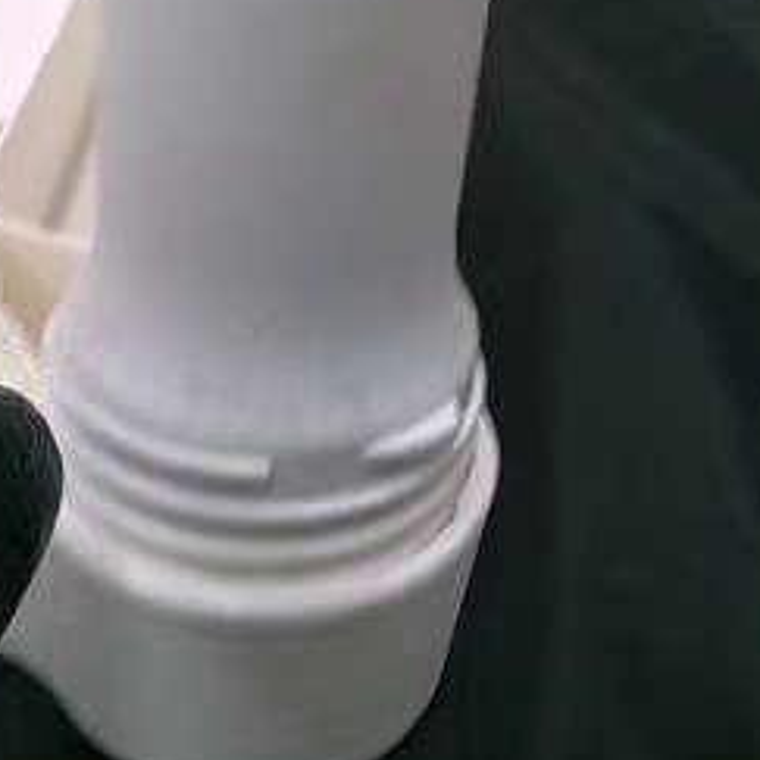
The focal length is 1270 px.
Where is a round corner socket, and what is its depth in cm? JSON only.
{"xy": [223, 680], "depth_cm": 13.4}
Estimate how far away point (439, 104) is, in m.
0.11
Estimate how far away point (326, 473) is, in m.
0.12
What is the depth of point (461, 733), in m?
0.16
